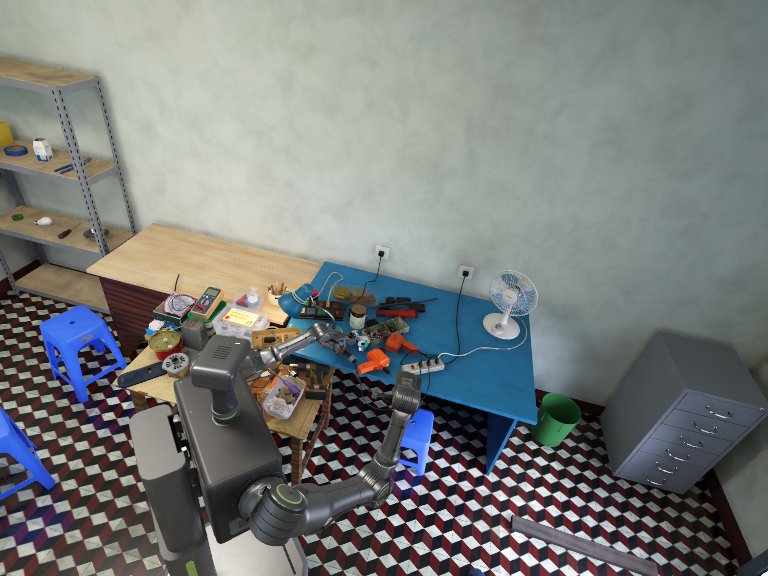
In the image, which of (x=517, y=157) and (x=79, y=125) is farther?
(x=79, y=125)

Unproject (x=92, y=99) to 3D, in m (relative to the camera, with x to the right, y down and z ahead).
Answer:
(-1.682, -1.088, 2.499)

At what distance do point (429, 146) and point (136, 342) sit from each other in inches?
91.18

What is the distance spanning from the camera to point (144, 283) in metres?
2.405

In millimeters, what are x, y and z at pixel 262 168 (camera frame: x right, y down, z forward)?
(-704, -693, 2510)

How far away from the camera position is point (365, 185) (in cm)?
242.9

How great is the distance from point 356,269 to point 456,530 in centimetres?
156.9

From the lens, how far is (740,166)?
197.1cm

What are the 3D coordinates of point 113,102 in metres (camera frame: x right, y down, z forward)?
(-1.549, -1.062, 2.480)

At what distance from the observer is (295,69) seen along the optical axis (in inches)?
84.93

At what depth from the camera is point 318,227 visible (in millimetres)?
2656

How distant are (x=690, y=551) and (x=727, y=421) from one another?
76.0cm

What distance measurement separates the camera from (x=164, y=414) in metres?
1.110

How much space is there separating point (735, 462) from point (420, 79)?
2791 millimetres

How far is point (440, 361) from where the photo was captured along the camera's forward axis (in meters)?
2.155

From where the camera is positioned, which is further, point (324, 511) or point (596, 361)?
point (596, 361)

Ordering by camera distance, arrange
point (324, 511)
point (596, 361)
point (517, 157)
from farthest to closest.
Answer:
point (596, 361), point (517, 157), point (324, 511)

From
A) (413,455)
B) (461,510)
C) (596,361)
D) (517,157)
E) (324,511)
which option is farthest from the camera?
(596,361)

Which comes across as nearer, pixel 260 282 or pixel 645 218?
pixel 645 218

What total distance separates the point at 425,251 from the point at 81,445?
219.6cm

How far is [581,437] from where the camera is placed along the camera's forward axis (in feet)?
9.376

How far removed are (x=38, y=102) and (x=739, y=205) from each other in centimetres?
386.4

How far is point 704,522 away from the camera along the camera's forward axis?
2.496 metres
